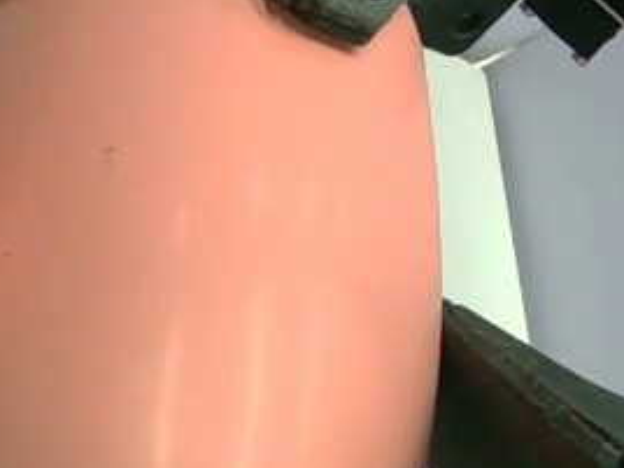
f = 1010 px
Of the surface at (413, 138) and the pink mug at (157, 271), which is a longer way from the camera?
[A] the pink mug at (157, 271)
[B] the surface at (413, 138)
B

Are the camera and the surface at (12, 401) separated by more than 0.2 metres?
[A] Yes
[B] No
B

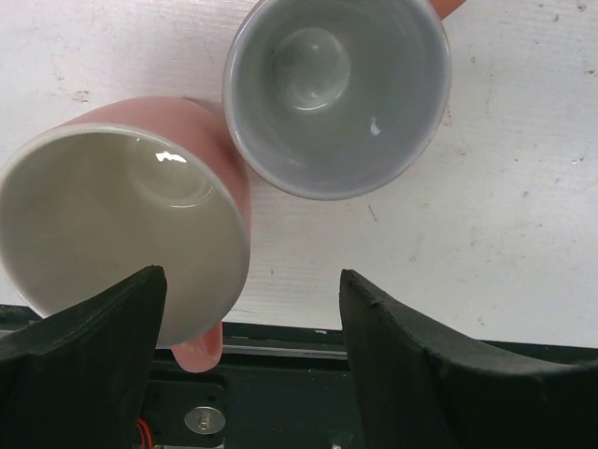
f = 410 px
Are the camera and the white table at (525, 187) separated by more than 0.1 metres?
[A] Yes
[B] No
A

